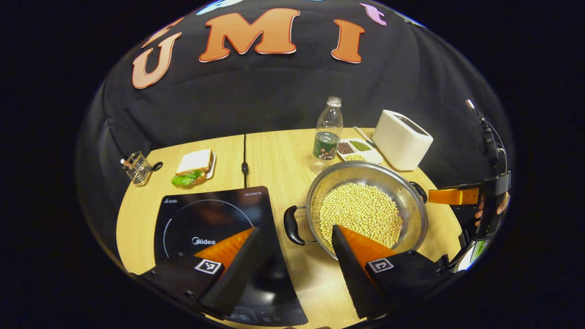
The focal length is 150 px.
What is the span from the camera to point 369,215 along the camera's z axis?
259 mm

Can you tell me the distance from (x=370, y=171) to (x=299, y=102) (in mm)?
380

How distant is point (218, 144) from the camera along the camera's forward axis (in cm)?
47.7

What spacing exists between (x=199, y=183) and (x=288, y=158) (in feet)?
0.88

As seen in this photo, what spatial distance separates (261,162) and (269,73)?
33.8 cm

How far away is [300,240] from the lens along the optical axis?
0.18 m

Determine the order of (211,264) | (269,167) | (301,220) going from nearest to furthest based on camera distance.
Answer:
(211,264), (301,220), (269,167)

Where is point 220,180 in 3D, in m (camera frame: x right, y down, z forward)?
(-0.186, 0.044, 0.347)

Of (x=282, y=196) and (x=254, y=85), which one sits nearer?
(x=282, y=196)

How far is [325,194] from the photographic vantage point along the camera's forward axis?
11.15 inches

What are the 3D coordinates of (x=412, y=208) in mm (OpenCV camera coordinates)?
(263, 106, 225)

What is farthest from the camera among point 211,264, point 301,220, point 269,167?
point 269,167

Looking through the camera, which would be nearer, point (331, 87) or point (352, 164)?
point (352, 164)

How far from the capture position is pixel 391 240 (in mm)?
201

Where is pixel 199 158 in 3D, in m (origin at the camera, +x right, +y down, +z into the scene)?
(-0.258, -0.022, 0.347)

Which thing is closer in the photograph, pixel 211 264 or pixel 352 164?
pixel 211 264

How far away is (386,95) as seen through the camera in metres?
0.49

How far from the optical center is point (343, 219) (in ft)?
0.83

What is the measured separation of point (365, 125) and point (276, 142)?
1.505ft

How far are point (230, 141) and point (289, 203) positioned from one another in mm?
340

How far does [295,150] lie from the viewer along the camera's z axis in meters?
0.46

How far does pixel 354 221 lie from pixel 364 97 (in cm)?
54.2

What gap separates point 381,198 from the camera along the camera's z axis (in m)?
0.29
